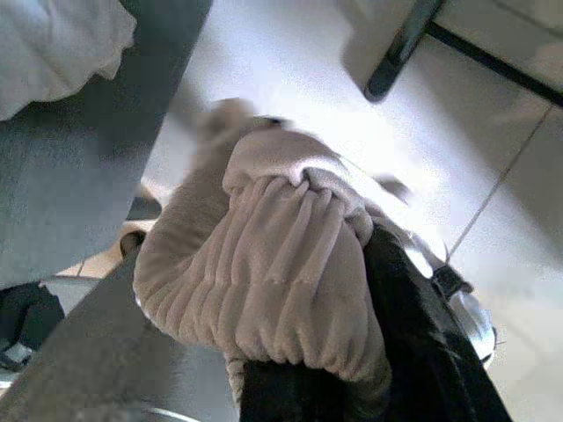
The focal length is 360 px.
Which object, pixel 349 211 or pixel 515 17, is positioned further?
pixel 515 17

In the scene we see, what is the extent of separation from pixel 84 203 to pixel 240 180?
12.38 inches

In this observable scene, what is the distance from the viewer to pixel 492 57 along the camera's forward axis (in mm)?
543

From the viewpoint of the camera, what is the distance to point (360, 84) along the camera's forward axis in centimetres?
58.2

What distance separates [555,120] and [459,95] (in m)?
0.154

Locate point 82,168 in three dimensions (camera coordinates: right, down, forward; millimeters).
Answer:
(-177, -33, 310)

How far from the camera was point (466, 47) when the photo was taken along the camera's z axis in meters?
0.546

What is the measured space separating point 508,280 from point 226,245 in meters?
0.686

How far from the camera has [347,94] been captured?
1.923 feet

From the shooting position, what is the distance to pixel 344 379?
56 millimetres

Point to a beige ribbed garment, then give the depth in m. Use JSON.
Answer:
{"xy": [273, 272], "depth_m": 0.060}

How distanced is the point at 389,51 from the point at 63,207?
1.659 ft

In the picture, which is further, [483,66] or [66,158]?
[483,66]

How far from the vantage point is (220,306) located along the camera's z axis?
2.45 inches

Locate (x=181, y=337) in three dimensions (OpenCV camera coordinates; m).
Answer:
(-0.019, 0.026, 0.068)

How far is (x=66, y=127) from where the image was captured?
27.2cm

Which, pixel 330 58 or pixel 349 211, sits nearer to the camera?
pixel 349 211

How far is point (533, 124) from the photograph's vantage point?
1.833 ft
